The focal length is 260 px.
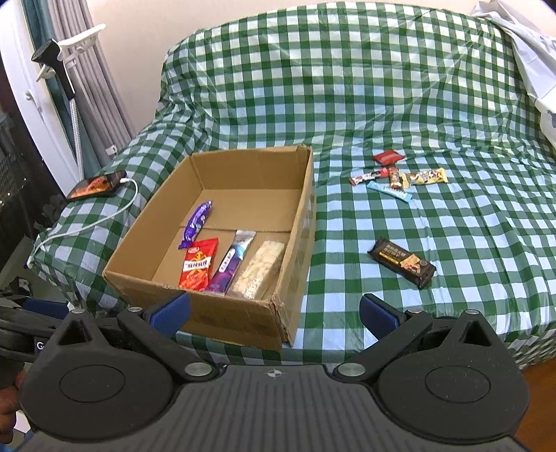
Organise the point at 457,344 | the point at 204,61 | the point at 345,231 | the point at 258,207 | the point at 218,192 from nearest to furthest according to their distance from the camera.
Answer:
the point at 457,344, the point at 345,231, the point at 258,207, the point at 218,192, the point at 204,61

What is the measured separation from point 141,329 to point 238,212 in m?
0.47

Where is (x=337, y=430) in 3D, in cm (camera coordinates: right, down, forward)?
(1.2, 3.7, 3.7)

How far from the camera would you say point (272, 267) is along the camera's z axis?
388 mm

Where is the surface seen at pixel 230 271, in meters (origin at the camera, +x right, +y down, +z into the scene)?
(-0.072, 0.062, 0.411)

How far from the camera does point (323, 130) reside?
2.347 ft

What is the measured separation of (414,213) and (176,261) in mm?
481

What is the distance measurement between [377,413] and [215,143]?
81.1cm

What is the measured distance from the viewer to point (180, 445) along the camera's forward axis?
0.104 feet

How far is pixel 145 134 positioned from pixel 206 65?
29.3 cm

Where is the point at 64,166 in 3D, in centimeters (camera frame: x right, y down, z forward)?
(-99.0, -31.0, 89.3)

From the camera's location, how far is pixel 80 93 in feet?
2.03

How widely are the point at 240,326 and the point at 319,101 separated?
652 millimetres

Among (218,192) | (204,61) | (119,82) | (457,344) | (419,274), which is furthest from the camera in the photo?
(119,82)

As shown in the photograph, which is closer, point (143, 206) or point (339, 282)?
point (339, 282)

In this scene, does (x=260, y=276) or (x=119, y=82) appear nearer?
(x=260, y=276)

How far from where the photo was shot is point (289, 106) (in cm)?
71.6

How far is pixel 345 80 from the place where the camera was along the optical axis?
2.103ft

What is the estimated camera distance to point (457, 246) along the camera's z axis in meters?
0.39

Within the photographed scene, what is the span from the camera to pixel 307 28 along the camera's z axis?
58.1 centimetres

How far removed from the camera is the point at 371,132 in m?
0.68

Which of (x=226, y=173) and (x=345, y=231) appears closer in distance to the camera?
(x=345, y=231)

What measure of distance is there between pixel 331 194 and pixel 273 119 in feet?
1.11
